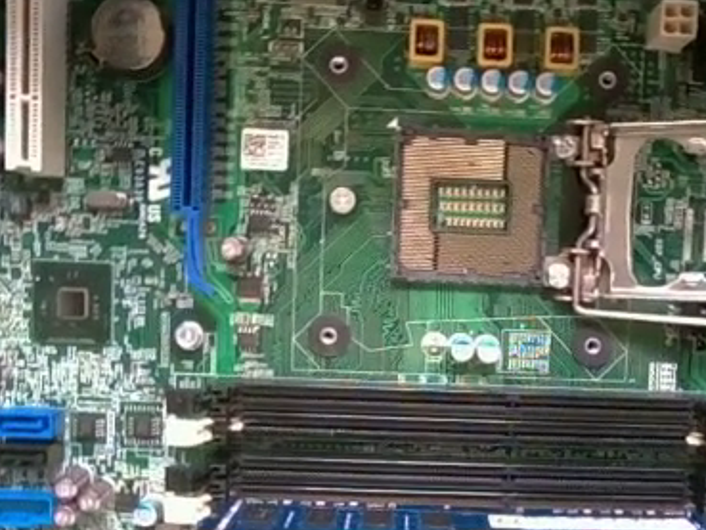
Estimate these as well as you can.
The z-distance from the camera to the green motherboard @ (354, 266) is 8 in.
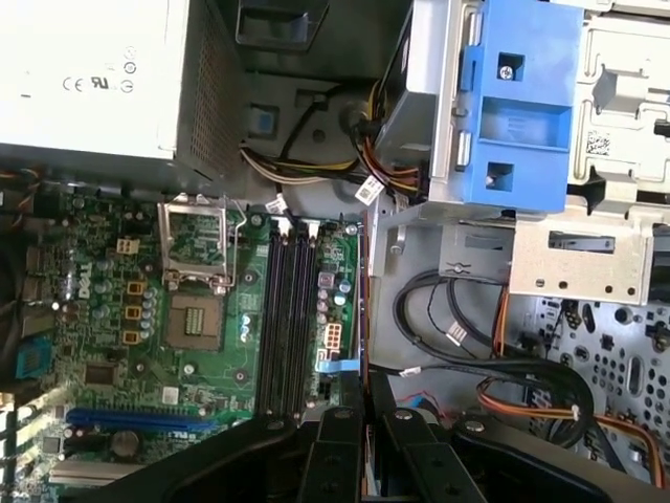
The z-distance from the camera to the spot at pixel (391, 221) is 10 in.
